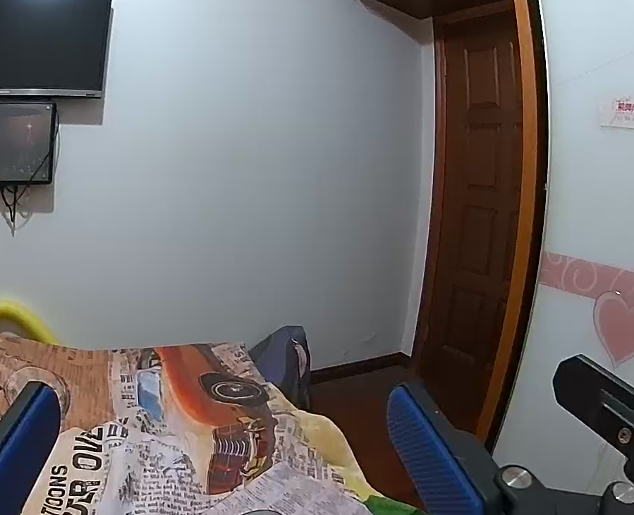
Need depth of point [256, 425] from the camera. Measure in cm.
~73 centimeters.

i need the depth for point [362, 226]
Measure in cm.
~220 centimeters.

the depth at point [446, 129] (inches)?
~88 inches.

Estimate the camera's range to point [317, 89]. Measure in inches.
~75 inches.

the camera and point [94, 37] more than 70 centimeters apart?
Yes.

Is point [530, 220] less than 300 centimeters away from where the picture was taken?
Yes.

